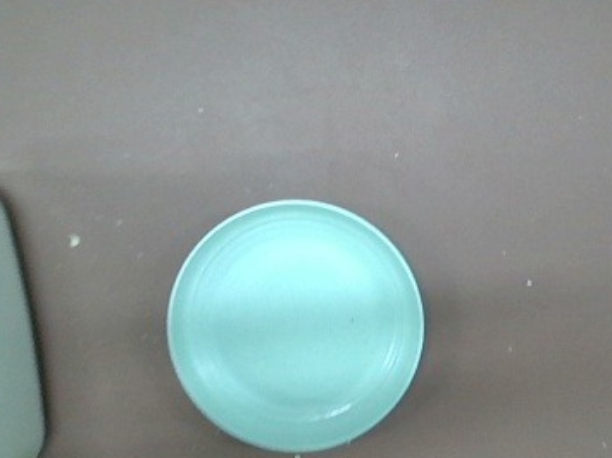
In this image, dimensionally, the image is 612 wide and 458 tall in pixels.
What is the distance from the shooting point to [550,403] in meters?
0.535

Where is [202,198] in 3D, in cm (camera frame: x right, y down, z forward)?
(-8.1, -2.3, 53.5)

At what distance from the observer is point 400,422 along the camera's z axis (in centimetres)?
54.0

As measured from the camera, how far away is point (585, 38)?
1.698ft

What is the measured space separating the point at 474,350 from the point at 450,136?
0.173 m

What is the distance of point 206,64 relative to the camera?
0.528m

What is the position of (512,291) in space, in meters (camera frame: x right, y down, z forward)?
(0.167, 0.051, 0.530)

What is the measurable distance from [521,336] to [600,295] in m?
0.072

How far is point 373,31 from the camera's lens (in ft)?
1.715

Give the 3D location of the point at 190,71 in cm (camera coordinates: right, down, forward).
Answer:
(-8.8, -12.0, 52.9)

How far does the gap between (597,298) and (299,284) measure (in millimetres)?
243

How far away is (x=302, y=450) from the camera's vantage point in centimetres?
52.2

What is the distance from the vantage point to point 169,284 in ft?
1.771

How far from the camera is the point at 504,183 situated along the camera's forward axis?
0.526 meters

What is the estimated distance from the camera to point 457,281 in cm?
53.1

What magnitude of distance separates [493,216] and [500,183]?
0.026 m

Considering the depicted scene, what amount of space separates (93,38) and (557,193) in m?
0.379

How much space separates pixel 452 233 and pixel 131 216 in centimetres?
25.4
